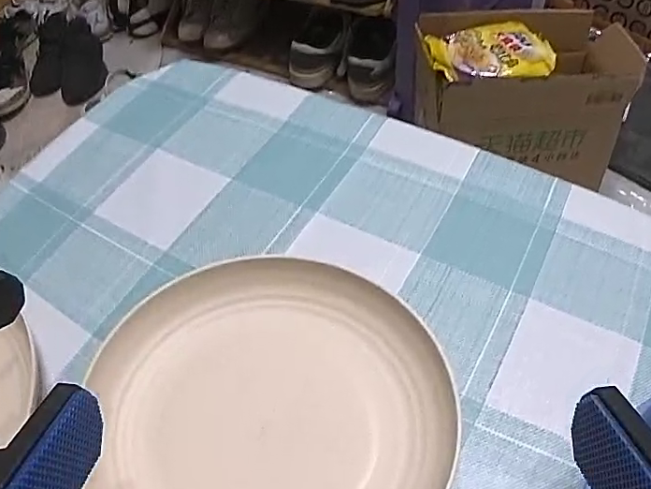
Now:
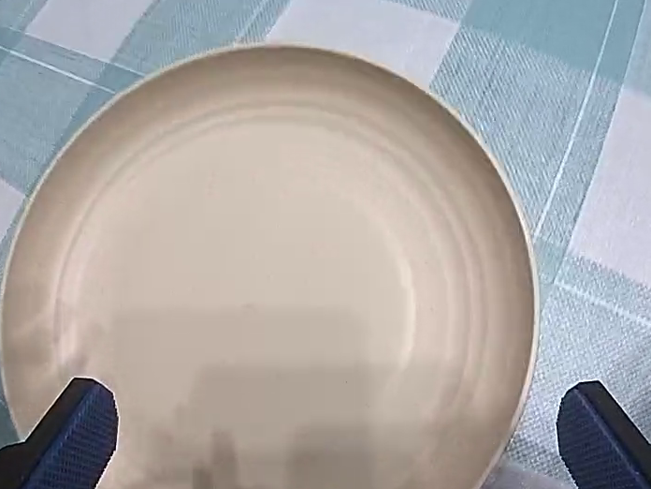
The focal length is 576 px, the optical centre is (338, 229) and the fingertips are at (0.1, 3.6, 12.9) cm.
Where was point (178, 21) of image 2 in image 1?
[220, 229]
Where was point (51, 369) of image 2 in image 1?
[107, 474]
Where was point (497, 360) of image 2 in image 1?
[431, 473]
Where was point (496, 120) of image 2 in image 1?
[440, 320]
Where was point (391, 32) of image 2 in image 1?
[373, 257]
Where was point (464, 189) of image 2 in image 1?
[417, 362]
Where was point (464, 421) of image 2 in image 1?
out of view
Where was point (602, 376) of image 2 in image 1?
[505, 487]
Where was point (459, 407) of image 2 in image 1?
out of view
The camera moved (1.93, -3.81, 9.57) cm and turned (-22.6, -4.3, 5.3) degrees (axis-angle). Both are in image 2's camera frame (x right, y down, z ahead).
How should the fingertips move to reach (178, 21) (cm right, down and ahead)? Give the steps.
In image 1: (220, 229)
Lens distortion: too large to triangulate
Depth ≈ 24.9 cm
Right of the camera ≈ -7.5 cm
Down from the camera ≈ -9.7 cm
Offset = (right, down, depth) - fingertips = (-7.5, -9.7, 24.9) - (0.1, 3.6, 12.9) = (-7.6, -13.3, 12.0) cm
If I closed now, would that point be between the fingertips? no
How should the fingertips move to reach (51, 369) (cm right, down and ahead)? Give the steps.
In image 1: (107, 474)
Lens distortion: too large to triangulate
Depth ≈ 20.6 cm
Right of the camera ≈ -11.6 cm
Down from the camera ≈ 5.6 cm
Offset = (right, down, depth) - fingertips = (-11.6, 5.6, 20.6) - (0.1, 3.6, 12.9) = (-11.7, 2.0, 7.7) cm
If I closed now, would that point be between the fingertips? no
